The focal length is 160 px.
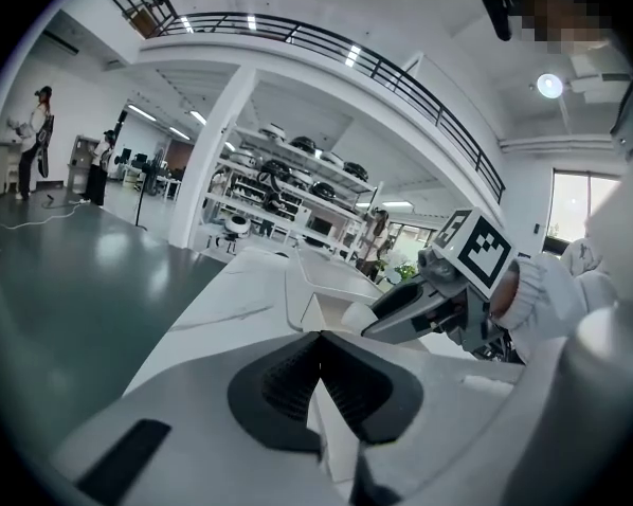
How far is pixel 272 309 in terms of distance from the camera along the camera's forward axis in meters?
0.287

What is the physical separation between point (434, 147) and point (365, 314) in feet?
8.664

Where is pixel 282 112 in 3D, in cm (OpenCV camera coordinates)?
(-65.7, -261.3, 237.4)

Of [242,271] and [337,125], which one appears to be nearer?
[242,271]

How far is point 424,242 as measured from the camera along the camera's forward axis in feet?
14.705

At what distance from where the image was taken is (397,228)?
215.20 inches

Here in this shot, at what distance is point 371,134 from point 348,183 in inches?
36.39

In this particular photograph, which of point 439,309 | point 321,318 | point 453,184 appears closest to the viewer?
point 439,309

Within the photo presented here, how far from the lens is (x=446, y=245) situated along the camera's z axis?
138 mm

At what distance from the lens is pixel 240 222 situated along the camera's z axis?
6.223 feet

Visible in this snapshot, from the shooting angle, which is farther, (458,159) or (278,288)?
(458,159)

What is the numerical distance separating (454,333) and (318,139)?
376.4 cm

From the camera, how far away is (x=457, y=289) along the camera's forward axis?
11.9cm

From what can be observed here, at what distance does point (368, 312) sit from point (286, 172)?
1903mm

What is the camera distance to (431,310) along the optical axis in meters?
0.143

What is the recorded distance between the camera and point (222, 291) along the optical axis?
0.901 feet

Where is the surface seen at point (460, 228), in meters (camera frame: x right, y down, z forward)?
(0.143, -0.024, 0.125)

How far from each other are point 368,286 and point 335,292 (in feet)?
0.589

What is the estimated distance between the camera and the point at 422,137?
1600 millimetres

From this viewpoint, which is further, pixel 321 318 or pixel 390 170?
pixel 390 170

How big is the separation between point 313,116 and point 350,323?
3.206m

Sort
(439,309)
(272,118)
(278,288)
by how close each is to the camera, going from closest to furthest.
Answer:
(439,309) < (278,288) < (272,118)

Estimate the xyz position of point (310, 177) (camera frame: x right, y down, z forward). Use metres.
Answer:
(-0.072, -0.905, 1.799)
